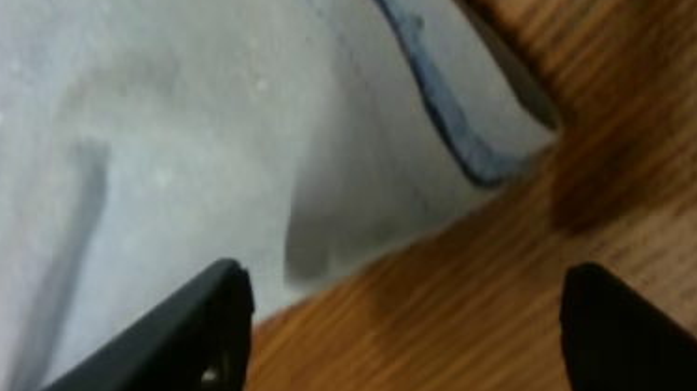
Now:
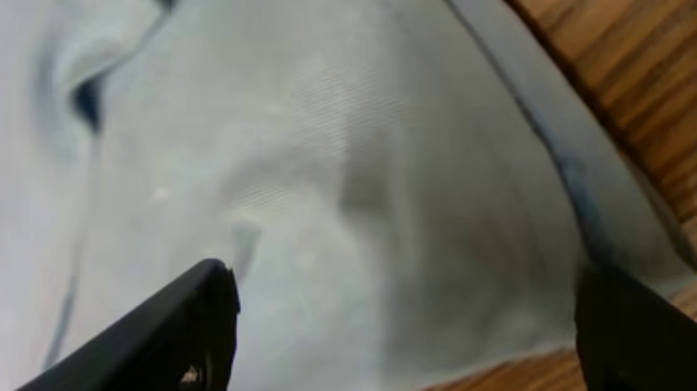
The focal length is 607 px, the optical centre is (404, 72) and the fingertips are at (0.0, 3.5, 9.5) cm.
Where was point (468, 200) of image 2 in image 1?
[311, 81]
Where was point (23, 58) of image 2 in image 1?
out of view
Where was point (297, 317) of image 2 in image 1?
[161, 244]
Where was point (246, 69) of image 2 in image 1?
out of view
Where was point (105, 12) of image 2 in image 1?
out of view
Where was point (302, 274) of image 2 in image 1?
[161, 193]
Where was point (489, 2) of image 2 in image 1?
out of view
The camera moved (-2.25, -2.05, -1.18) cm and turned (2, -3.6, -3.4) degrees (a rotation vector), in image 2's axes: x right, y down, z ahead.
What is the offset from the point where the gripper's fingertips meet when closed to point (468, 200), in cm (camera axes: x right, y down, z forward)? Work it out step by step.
Same point in image 1: (311, 81)
Lens distortion: small
With the camera's turn undone = (311, 81) rotated by (-2, 3.6, 3.4) degrees = (349, 98)
Parallax in x = 349 − 468 = -119 px
Pixels from centre = 349 − 404 = -55 px
Depth = (focal length × move right − pixels from centre × move ahead) / parallax = (607 × (-2.25) − (-55) × (-1.18)) / (-119) = (-1365.75 − 64.9) / (-119) = -1430.65 / (-119) = 12.0 cm
Right of the camera = (x − centre x) × depth / focal length = (468 − 404) × 12.0 / 607 = 1.3 cm
Down from the camera = (y − centre y) × depth / focal length = (200 − 72) × 12.0 / 607 = 2.5 cm
From the fingertips = (right, down, depth) − fingertips = (1.3, 2.5, 12.0) − (0.0, 3.5, 9.5) = (1.3, -1.0, 2.5) cm
Between the fingers? no
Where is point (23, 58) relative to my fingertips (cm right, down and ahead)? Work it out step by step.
Same point in image 1: out of view, so can't triangulate
Depth ≈ 15.8 cm
Right of the camera = (x − centre x) × depth / focal length = (23 − 404) × 15.8 / 607 = -9.9 cm
Down from the camera = (y − centre y) × depth / focal length = (58 − 72) × 15.8 / 607 = -0.4 cm
From the fingertips = (right, down, depth) − fingertips = (-9.9, -0.4, 15.8) − (0.0, 3.5, 9.5) = (-9.9, -3.9, 6.3) cm
Between the fingers? no
